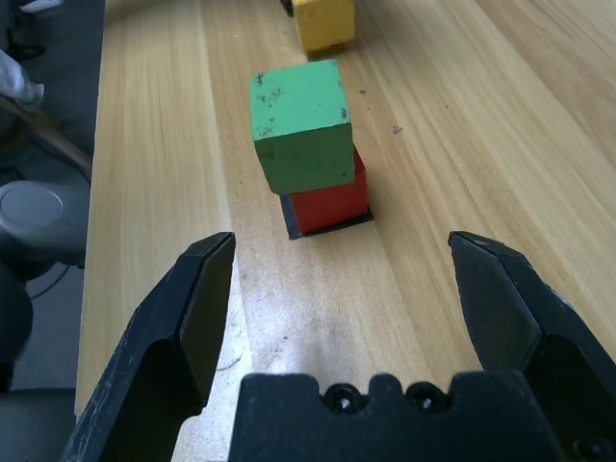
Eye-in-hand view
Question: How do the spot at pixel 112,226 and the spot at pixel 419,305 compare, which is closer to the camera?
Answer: the spot at pixel 419,305

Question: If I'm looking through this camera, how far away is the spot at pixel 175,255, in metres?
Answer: about 0.216 m

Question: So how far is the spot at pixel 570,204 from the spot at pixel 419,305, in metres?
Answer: about 0.104 m

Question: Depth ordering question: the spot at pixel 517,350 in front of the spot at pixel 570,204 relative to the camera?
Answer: yes

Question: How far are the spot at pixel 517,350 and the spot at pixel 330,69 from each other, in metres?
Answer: about 0.132 m

